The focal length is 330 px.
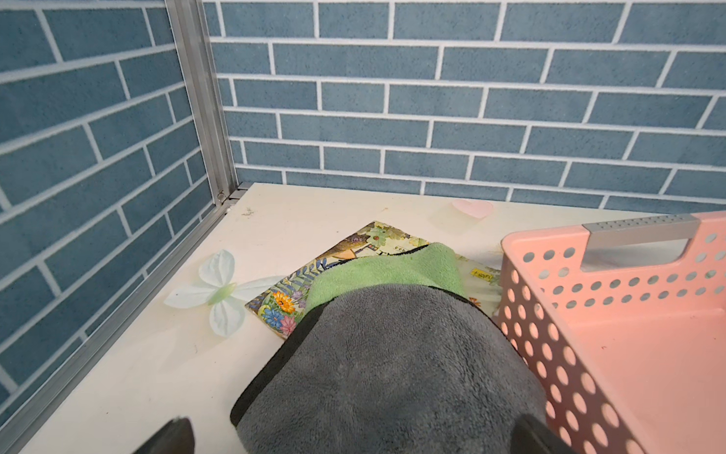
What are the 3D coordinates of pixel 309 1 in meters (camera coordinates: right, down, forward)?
(-0.067, -0.255, 0.401)

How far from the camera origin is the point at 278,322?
0.891 feet

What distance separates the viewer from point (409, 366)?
0.614ft

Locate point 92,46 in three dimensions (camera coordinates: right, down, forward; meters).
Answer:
(-0.261, -0.162, 0.309)

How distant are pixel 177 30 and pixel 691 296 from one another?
0.577 m

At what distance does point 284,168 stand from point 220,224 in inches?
6.27

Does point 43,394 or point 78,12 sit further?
point 78,12

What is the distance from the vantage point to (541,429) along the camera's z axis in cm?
8.6

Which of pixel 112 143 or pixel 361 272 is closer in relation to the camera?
pixel 361 272

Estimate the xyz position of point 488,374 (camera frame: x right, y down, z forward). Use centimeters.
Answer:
(6.3, 7.0, 16.8)

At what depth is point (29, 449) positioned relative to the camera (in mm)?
192

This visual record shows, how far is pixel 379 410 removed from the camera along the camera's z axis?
17.6 cm

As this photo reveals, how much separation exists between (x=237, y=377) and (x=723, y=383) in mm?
345

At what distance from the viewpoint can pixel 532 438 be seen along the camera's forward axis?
85 millimetres

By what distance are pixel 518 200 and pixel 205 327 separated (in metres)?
0.428

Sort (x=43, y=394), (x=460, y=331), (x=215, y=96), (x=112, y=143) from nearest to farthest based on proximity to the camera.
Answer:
1. (x=460, y=331)
2. (x=43, y=394)
3. (x=112, y=143)
4. (x=215, y=96)

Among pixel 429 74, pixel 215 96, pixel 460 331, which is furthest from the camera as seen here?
pixel 215 96

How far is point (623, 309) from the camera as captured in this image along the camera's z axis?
273 millimetres

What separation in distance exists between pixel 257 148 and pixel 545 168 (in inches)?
16.41

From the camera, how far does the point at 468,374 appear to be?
16.8 centimetres

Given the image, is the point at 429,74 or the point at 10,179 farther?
the point at 429,74

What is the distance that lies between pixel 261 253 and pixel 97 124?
0.201 meters

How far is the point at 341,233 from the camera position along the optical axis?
38.3 centimetres
